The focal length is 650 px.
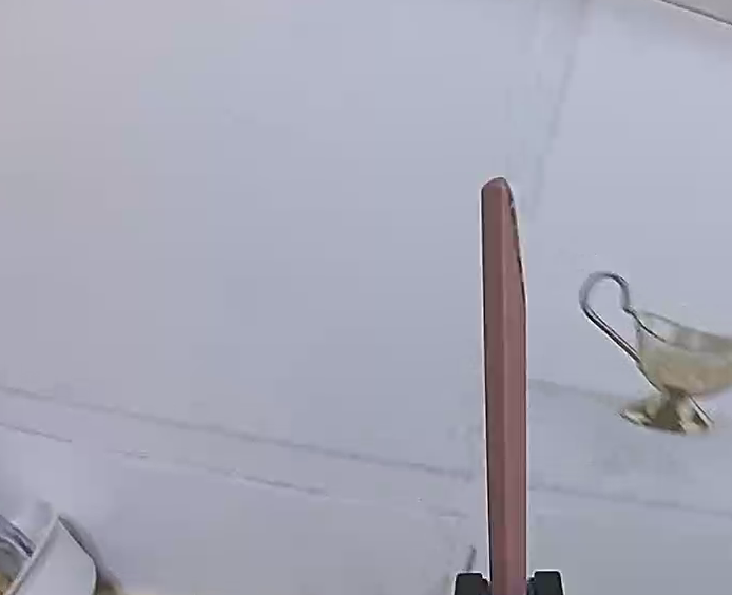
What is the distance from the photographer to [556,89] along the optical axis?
275 millimetres

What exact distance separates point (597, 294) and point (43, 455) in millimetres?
361

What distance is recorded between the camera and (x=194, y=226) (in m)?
0.325

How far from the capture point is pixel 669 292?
296 mm

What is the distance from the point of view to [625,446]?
32.8 cm

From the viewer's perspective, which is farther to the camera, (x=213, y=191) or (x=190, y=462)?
(x=190, y=462)

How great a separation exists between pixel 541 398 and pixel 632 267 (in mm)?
84

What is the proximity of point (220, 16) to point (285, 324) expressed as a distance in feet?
0.523

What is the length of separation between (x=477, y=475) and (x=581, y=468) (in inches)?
2.33

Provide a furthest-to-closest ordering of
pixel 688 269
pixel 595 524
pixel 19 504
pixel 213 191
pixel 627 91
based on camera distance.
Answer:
1. pixel 19 504
2. pixel 595 524
3. pixel 213 191
4. pixel 688 269
5. pixel 627 91

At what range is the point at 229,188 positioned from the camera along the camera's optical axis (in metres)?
0.316

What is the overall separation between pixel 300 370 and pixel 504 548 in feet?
0.815

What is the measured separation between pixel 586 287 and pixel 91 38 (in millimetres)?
286

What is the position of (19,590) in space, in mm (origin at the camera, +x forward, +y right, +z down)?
(268, -182, 130)

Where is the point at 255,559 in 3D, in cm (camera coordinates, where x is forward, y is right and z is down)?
(39.6, -7.7, 16.5)

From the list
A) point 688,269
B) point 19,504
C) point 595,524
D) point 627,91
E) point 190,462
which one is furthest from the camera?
point 19,504

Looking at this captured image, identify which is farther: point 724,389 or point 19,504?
point 19,504

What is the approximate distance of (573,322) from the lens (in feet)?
1.017

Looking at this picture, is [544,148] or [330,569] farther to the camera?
[330,569]

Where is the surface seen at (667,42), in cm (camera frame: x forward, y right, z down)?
(25.7, 12.7, -12.2)

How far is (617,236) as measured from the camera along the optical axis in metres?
0.292

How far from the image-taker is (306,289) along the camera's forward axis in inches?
12.88

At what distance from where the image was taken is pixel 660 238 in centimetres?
28.8
